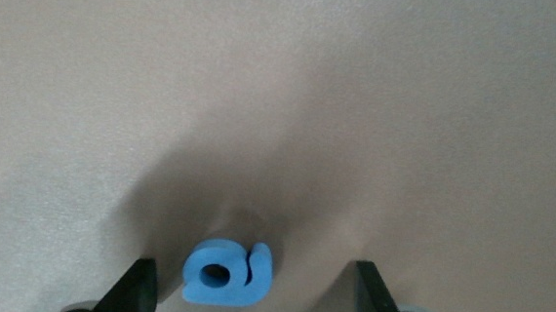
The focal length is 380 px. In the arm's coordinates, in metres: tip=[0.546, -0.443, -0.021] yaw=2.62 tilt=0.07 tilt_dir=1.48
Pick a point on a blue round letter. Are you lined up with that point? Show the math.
Blue round letter: pixel (227, 272)
Spot straight below the gripper: (255, 282)
Gap right in the image ≈ -0.010 m
Gap up in the image ≈ 0.014 m
Image right, in the arm's axes = (cos(yaw), sin(yaw)) = (cos(2.62), sin(2.62)) = (-0.867, 0.498)
Image up, in the arm's axes = (-sin(yaw), cos(yaw)) = (-0.498, -0.867)
Move = gap right · image right + gap up · image up = -0.010 · (-0.867, 0.498) + 0.014 · (-0.498, -0.867) = (0.002, -0.017) m
Target = tip + move = (0.546, -0.443) + (0.002, -0.017) = (0.548, -0.460) m
Length of the move = √(0.002² + (-0.017)²) = 0.017 m
Lined up (within 0.02 m)? 0.017 < 0.02, so yes
